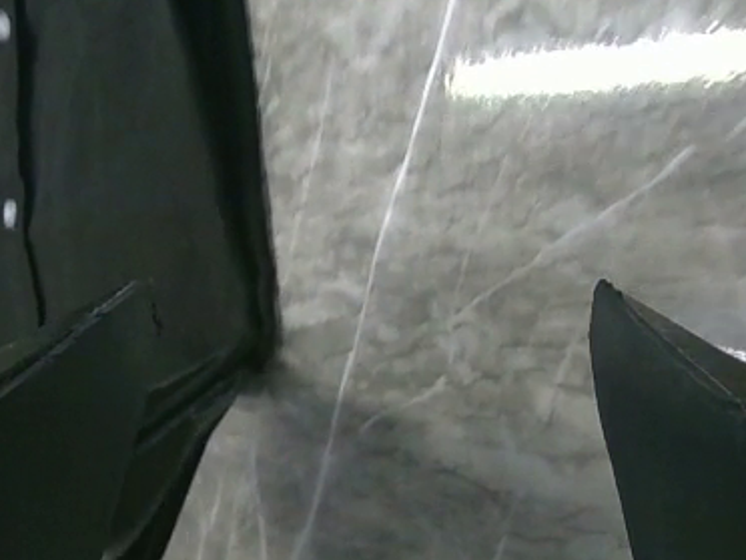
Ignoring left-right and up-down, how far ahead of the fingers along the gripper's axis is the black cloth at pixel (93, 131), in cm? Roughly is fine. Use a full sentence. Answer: In the pointing direction, the distance still to close between the jaws and the black cloth at pixel (93, 131) is 15 centimeters.
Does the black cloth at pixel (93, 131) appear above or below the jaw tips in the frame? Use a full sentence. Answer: In the frame, the black cloth at pixel (93, 131) is above the jaw tips.
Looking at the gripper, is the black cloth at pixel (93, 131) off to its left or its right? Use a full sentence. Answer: The black cloth at pixel (93, 131) lies to the gripper's left.
